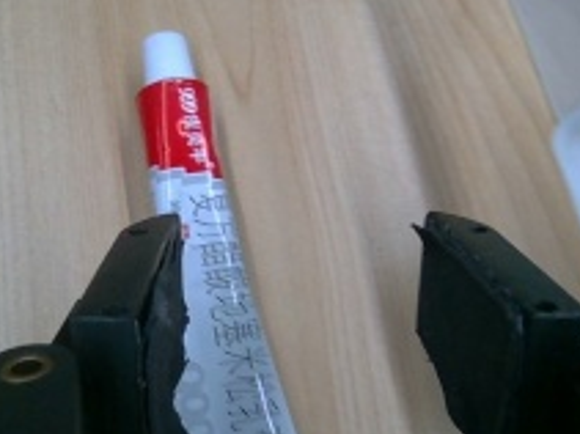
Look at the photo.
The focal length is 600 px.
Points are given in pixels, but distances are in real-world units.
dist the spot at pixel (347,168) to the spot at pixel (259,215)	3 centimeters
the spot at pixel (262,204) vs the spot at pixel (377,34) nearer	the spot at pixel (262,204)
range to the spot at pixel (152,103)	16 centimeters
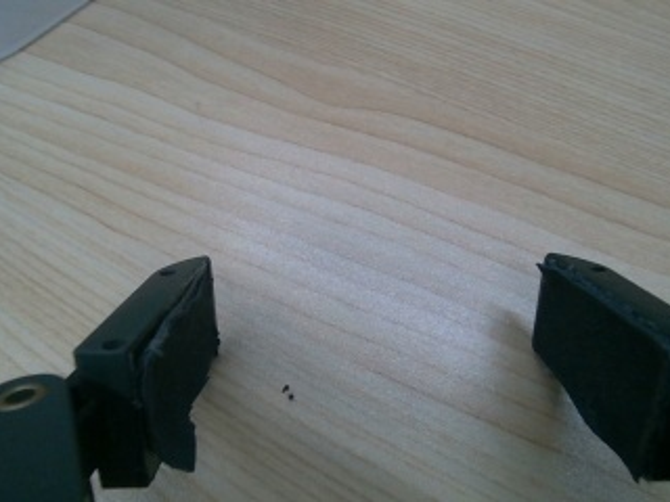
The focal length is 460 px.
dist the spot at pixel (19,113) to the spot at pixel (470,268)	14 centimeters
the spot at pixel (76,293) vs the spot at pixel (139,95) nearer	the spot at pixel (76,293)
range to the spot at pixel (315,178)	13 centimeters
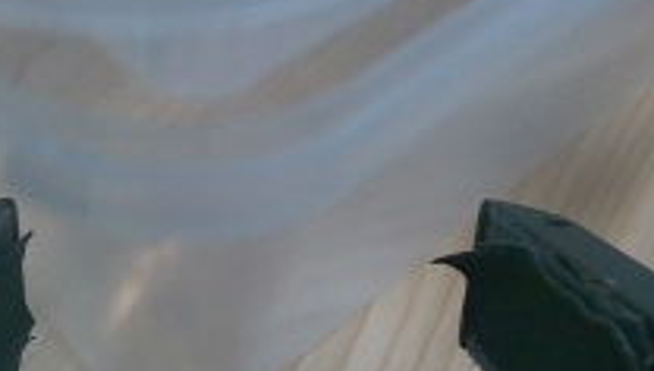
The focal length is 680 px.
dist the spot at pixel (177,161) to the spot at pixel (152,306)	5 centimeters
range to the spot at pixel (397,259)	19 centimeters
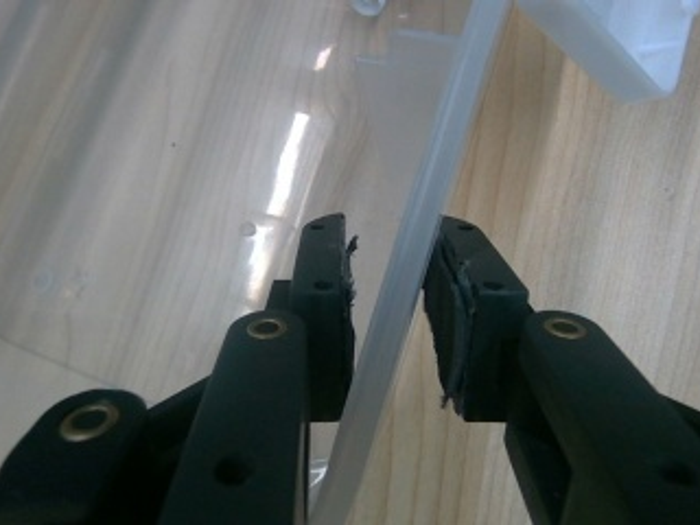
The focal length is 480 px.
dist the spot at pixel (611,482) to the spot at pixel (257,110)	18 centimeters
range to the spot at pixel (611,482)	5 centimeters
